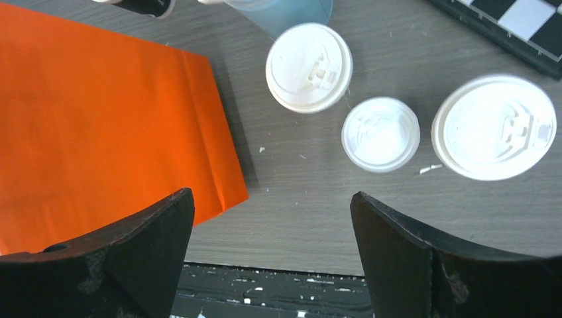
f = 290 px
Tell me how wide the loose white lid is. Tell me briefly.
Close to 9.3 centimetres.
ok so the orange paper bag and the loose white lid, which one is further away from the camera in this shot
Tell me briefly.
The loose white lid.
